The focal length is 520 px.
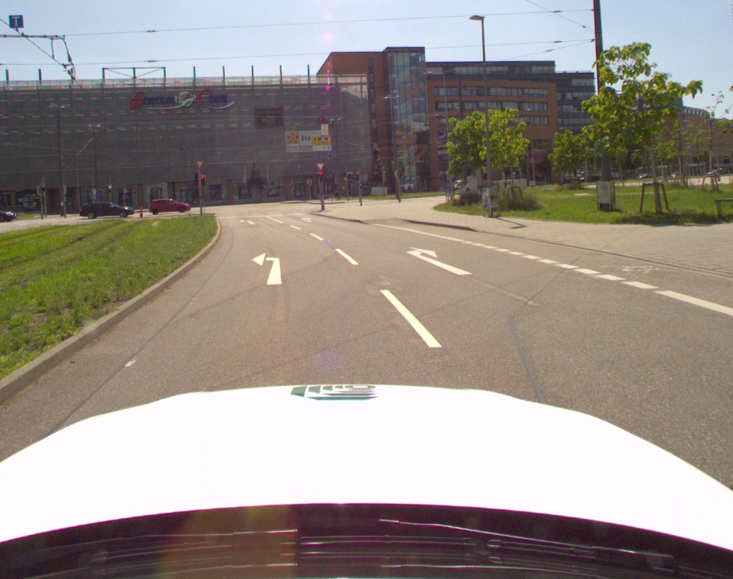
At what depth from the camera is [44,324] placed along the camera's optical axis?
605 cm

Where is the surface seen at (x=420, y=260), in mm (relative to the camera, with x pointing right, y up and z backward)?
(1114, 652, -11378)

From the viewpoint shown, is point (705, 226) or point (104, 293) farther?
point (705, 226)

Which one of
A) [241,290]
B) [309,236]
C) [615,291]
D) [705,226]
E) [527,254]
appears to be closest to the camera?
[615,291]

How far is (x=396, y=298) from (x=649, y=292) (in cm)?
337

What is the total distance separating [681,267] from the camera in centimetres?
957

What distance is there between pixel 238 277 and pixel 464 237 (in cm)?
856

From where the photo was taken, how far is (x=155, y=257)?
12.1 meters

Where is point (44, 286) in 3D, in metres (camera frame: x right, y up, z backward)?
(-5.26, 0.03, -8.22)

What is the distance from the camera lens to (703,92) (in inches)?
673

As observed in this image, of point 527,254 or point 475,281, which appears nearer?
point 475,281

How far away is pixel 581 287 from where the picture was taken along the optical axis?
795 centimetres

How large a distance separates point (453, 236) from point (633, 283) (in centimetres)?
912

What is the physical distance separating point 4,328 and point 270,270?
5.15 metres

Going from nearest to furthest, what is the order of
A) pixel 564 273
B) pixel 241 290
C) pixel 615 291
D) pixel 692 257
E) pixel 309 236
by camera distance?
1. pixel 615 291
2. pixel 241 290
3. pixel 564 273
4. pixel 692 257
5. pixel 309 236

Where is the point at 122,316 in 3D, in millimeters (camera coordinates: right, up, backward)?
(-3058, -323, -6425)

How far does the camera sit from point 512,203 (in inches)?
982

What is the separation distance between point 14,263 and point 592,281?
43.0ft

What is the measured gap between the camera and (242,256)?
13.2m

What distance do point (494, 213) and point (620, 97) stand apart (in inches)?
294

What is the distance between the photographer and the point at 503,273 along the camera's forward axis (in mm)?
9364

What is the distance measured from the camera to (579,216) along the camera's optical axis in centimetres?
1947

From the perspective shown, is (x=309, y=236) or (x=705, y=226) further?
(x=309, y=236)
